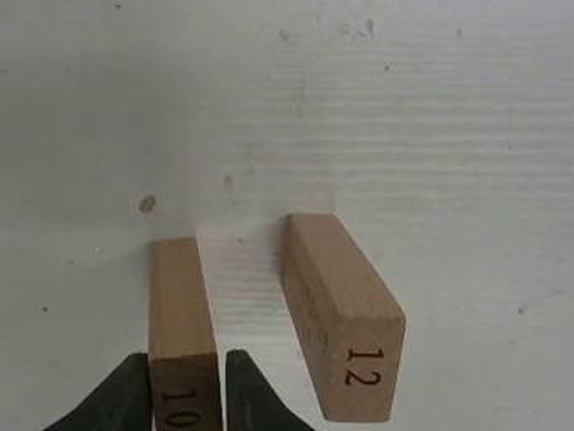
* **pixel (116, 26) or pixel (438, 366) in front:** Pixel (116, 26)
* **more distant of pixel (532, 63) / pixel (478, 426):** Pixel (478, 426)
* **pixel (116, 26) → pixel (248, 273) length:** 81 millimeters
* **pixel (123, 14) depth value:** 179 millimeters
